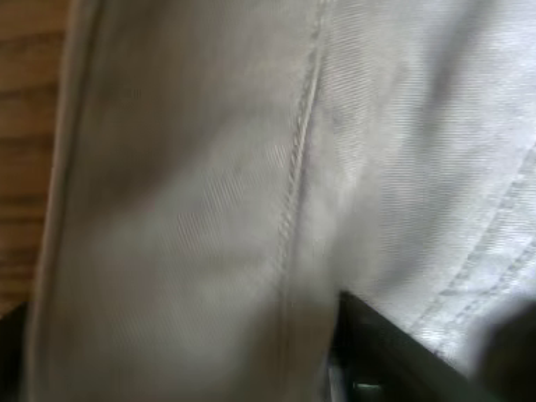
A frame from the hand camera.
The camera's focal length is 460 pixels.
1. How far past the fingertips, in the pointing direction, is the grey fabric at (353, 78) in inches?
About 0.4 inches.
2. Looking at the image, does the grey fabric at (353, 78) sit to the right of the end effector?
Yes.
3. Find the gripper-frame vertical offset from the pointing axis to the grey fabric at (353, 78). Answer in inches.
1.9 inches up.
